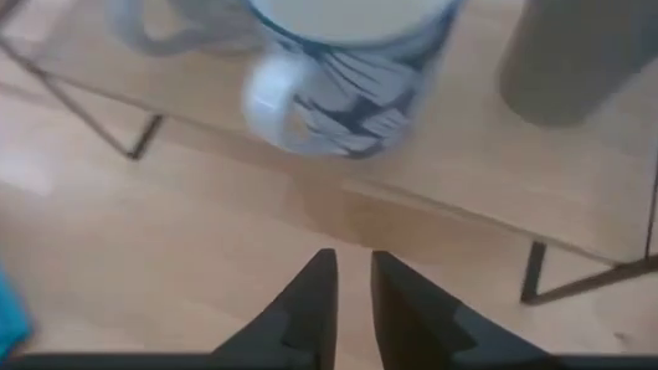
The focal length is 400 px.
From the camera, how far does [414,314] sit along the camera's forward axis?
72mm

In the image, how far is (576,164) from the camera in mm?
224

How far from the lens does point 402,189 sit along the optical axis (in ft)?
0.744

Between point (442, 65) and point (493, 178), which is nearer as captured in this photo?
point (493, 178)

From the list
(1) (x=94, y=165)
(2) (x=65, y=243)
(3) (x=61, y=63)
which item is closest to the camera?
(3) (x=61, y=63)

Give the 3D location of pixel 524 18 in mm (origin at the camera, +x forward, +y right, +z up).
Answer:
(202, 96, 82)

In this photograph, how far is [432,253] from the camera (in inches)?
14.02

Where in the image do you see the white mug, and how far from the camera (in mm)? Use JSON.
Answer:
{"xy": [342, 49], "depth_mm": 140}

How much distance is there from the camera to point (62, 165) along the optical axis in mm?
424

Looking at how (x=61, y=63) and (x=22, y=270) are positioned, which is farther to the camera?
(x=22, y=270)

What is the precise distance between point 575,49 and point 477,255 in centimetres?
21.2

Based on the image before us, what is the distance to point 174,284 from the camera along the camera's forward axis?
1.196 ft

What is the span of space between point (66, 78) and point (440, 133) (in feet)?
0.840

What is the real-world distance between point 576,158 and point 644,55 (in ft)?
0.216

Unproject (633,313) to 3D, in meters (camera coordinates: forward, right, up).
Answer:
(0.324, 0.247, -0.104)

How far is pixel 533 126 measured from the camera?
235 mm

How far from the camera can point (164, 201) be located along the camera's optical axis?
1.306 feet

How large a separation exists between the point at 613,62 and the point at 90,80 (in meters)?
0.306
